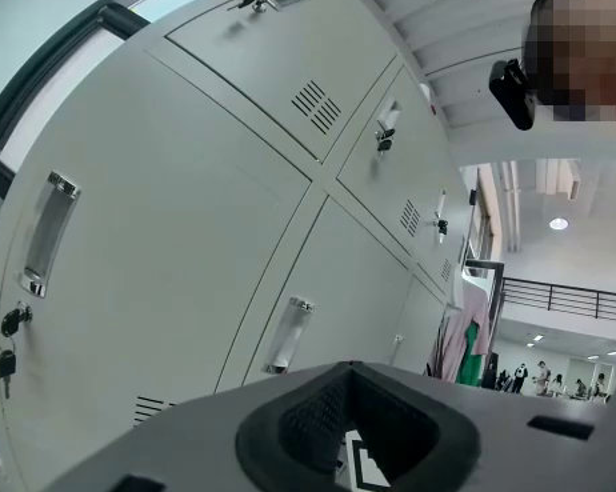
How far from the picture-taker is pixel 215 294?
0.690 feet

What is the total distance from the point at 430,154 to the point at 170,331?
0.64 meters

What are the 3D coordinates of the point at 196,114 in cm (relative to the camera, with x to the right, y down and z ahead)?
(-12.2, -14.1, 19.0)

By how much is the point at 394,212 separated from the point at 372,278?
0.14 meters

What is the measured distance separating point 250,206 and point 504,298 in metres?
5.39

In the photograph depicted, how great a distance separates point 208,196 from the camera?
20.5 centimetres

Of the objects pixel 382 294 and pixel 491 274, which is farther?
pixel 491 274

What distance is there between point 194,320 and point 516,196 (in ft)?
17.99

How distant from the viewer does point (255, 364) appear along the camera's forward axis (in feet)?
0.76

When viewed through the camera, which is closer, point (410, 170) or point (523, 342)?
point (410, 170)

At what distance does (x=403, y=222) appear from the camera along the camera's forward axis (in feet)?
1.29

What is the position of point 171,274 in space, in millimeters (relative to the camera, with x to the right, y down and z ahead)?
(-137, 25, 187)

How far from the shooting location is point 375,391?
7.3 centimetres

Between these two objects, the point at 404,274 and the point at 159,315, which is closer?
the point at 159,315

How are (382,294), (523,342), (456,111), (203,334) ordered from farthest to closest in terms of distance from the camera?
1. (523,342)
2. (456,111)
3. (382,294)
4. (203,334)

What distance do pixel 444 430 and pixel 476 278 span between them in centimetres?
366.6

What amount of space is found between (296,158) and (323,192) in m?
0.06

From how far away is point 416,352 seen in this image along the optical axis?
0.47 metres

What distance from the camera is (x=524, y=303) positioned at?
2.78 m

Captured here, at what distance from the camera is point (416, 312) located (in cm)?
44.8

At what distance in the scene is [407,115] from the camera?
1.297 feet

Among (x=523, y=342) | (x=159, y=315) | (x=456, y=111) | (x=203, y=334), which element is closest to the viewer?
(x=159, y=315)

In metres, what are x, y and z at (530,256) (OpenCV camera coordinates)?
(5.660, 0.123, 3.313)
